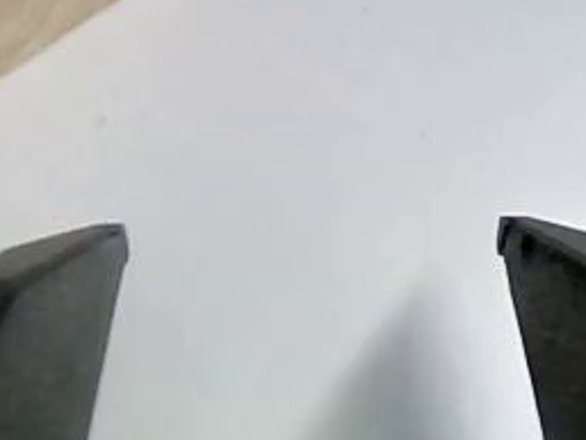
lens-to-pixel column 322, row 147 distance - 14.6 centimeters
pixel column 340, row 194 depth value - 13.9 centimeters
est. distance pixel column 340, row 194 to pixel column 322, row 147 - 1.3 centimeters
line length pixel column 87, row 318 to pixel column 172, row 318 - 3.0 centimeters
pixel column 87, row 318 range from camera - 8.8 centimeters
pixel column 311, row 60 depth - 16.1 centimeters
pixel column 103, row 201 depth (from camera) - 12.7 centimeters
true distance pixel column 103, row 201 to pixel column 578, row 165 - 10.5 centimeters
